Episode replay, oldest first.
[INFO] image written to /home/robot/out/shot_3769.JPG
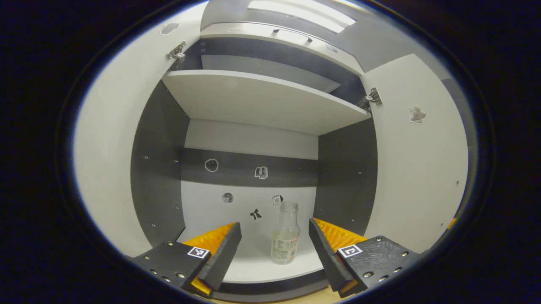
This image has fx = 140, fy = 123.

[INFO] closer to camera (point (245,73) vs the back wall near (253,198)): point (245,73)
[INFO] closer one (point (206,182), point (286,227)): point (286,227)
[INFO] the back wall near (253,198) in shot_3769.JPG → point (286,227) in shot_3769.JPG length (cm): 20.1
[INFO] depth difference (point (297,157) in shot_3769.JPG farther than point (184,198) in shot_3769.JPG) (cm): 13.3
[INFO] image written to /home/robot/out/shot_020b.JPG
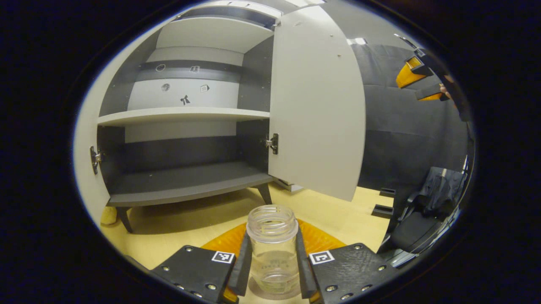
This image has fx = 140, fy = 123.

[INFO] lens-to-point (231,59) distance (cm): 49.2
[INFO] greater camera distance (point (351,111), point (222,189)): point (222,189)
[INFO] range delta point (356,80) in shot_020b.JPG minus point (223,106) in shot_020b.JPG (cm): -36.3
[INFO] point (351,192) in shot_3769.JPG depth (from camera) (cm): 33.0
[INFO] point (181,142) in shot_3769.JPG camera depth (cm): 35.5
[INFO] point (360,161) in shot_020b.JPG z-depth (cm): 19.7
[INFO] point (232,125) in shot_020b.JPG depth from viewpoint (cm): 56.6
